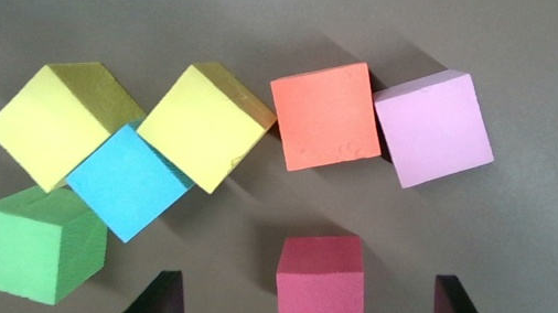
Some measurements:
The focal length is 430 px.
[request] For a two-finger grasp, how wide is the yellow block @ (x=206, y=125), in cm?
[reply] 6.3
